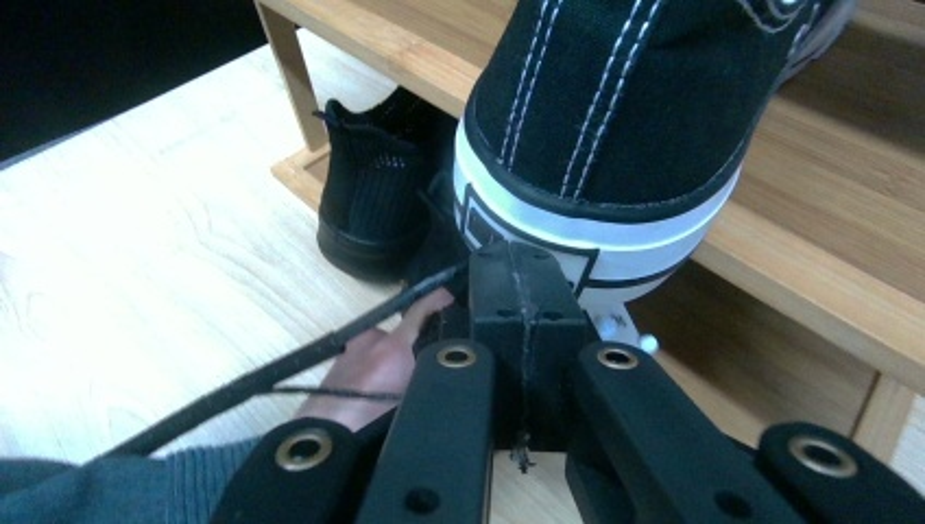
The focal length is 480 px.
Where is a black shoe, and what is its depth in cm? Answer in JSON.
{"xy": [389, 138], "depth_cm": 27.0}
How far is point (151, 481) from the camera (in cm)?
18.7
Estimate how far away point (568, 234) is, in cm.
13.1
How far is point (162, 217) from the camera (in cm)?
38.7
